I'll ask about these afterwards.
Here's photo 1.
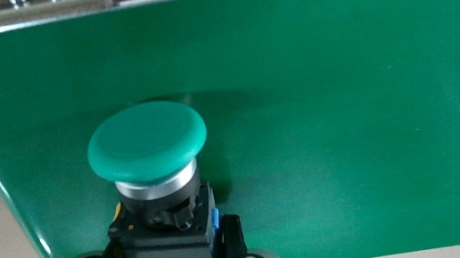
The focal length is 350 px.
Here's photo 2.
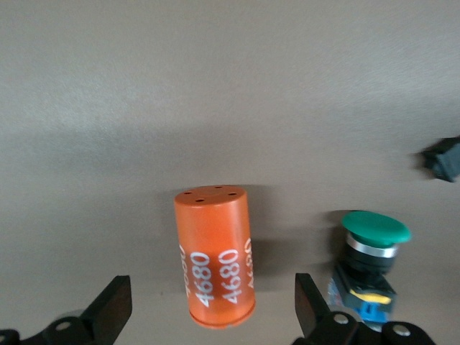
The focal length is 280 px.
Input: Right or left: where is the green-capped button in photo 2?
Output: right
